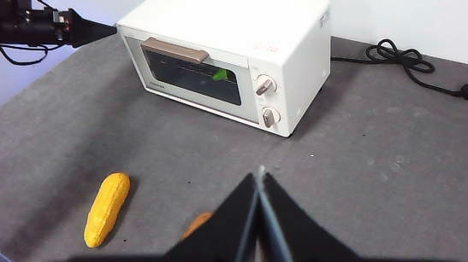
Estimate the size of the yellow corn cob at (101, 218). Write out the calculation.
Actual span: about 12.9 cm
Endpoints: (89, 247), (121, 173)
Apparent span = sqrt((121 - 89)^2 + (247 - 173)^2) = 81 px
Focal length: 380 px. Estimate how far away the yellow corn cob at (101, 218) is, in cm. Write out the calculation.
Depth = focal length * actual span / apparent span = 380 * 12.9 / 81 = 60.5 cm
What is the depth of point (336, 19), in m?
0.924
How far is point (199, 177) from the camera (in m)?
0.703
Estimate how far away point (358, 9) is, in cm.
87.9
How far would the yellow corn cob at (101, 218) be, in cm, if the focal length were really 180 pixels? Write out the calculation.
Depth = focal length * actual span / apparent span = 180 * 12.9 / 81 = 28.7 cm
